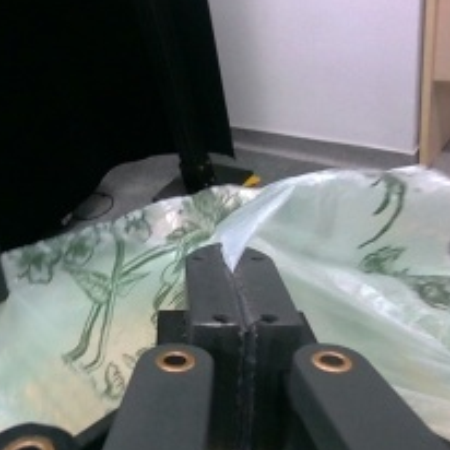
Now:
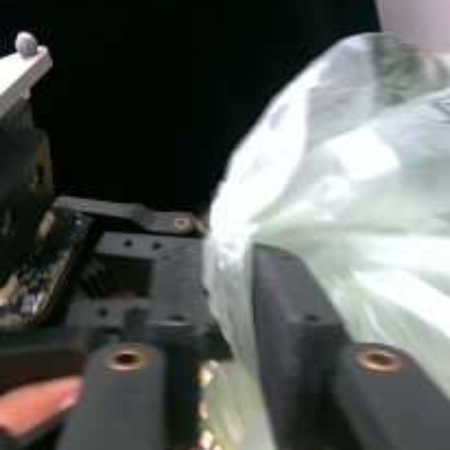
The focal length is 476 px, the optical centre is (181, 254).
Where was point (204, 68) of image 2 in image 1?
[60, 102]
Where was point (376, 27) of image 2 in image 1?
[220, 89]
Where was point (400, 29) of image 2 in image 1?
[240, 94]
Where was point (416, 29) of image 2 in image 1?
[252, 97]
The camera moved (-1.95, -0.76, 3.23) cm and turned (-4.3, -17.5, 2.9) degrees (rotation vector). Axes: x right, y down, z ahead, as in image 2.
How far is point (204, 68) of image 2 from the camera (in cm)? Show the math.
In image 1: (60, 102)
Lens distortion: small
With the camera's turn undone = (60, 102) rotated by (4.3, 17.5, -2.9) degrees = (198, 70)
Parallax in x = 198 - 204 = -6 px, too small to triangulate
Estimated depth ~ 148.3 cm
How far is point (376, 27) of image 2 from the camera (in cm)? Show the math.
In image 1: (220, 89)
Lens distortion: small
With the camera's turn undone = (220, 89) rotated by (4.3, 17.5, -2.9) degrees = (368, 27)
Parallax in x = 368 - 376 = -8 px, too small to triangulate
Estimated depth ~ 150.6 cm
